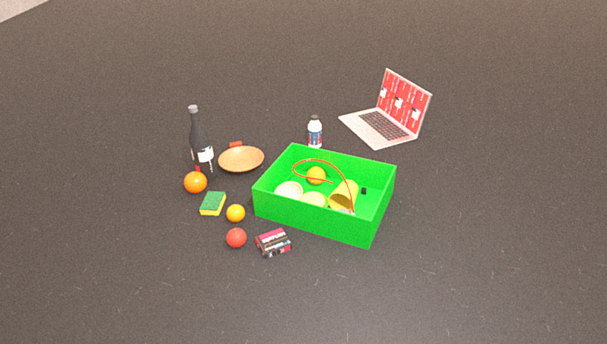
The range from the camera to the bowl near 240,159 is 1.60 m.
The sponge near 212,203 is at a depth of 1.34 m.
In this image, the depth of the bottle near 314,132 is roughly 1.62 m.
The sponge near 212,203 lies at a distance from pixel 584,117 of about 1.74 m.
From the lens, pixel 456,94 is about 2.05 m away.
